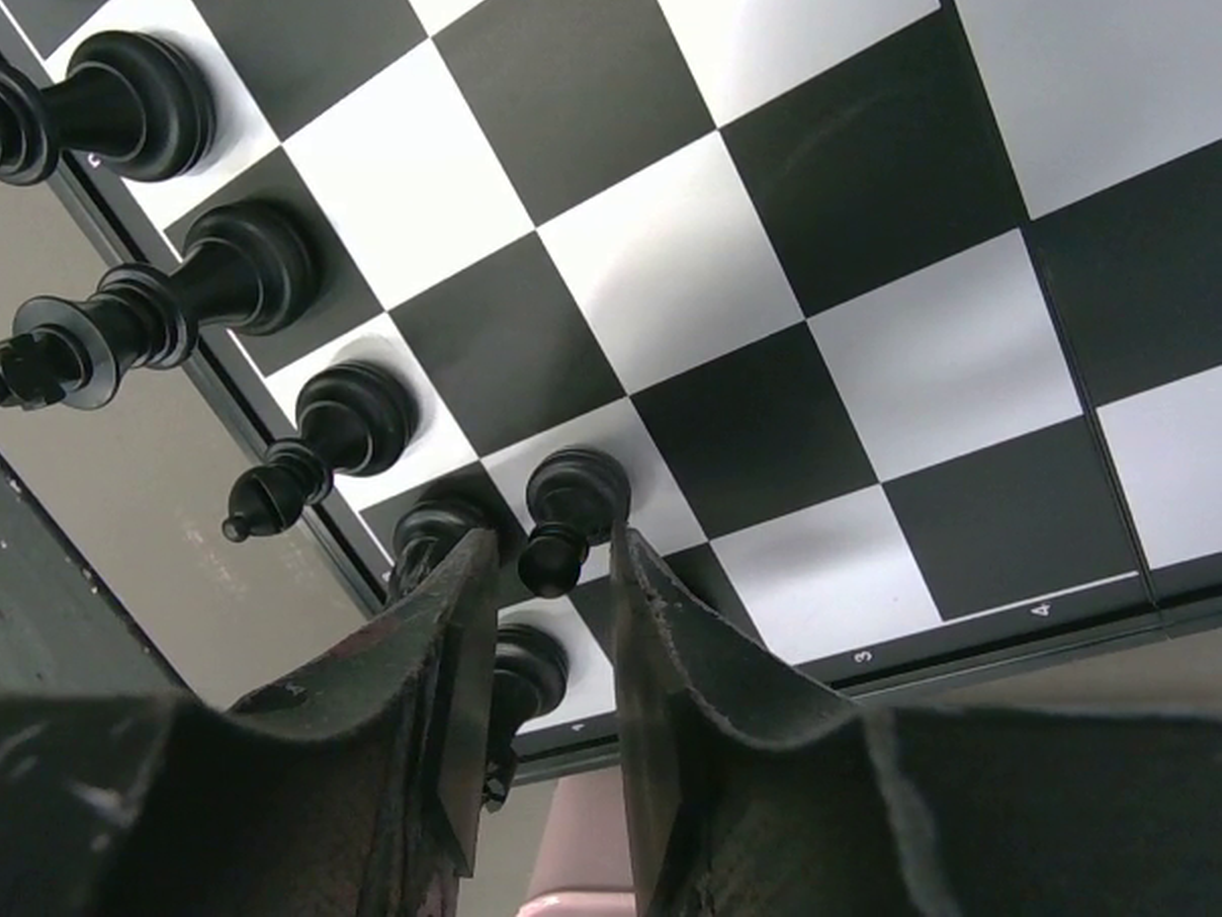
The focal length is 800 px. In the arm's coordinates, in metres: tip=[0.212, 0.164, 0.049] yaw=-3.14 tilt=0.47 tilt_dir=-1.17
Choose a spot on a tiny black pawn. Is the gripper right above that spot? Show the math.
Tiny black pawn: pixel (577, 492)
Where the gripper would land: (554, 545)
Offset right in the picture ≈ 0.003 m
Offset up in the picture ≈ 0.008 m
Picture right, in the arm's axes = (cos(yaw), sin(yaw)) = (cos(-3.14), sin(-3.14)) = (-1.000, -0.002)
Picture up, in the arm's axes = (-sin(yaw), cos(yaw)) = (0.002, -1.000)
Move = offset right · picture right + offset up · picture up = 0.003 · (-1.000, -0.002) + 0.008 · (0.002, -1.000) = (-0.003, -0.008) m
New position = tip + move = (0.212, 0.164) + (-0.003, -0.008) = (0.209, 0.156) m
Length of the move = √((-0.003)² + (-0.008)²) = 0.009 m
Lined up (within 0.02 m)? 0.009 < 0.02, so yes
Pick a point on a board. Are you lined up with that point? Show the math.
Board: pixel (838, 237)
Where the gripper would land: (554, 545)
Offset right in the picture ≈ 0.045 m
Offset up in the picture ≈ 0.057 m
Picture right, in the arm's axes = (cos(yaw), sin(yaw)) = (cos(-3.14), sin(-3.14)) = (-1.000, -0.002)
Picture up, in the arm's axes = (-sin(yaw), cos(yaw)) = (0.002, -1.000)
Move = offset right · picture right + offset up · picture up = 0.045 · (-1.000, -0.002) + 0.057 · (0.002, -1.000) = (-0.045, -0.057) m
New position = tip + move = (0.212, 0.164) + (-0.045, -0.057) = (0.167, 0.107) m
Length of the move = √((-0.045)² + (-0.057)²) = 0.073 m
Lined up (within 0.02 m)? 0.073 ≥ 0.02, so no
